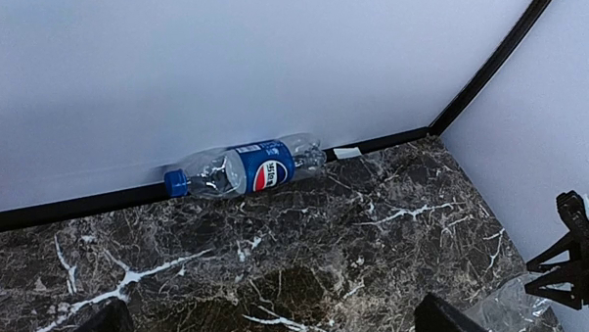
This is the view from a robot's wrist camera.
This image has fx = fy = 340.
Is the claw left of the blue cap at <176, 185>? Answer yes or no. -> no
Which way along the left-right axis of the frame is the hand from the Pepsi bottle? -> right
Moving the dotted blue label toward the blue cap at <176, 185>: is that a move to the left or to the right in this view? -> left
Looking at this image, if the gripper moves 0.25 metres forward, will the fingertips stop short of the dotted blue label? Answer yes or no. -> yes
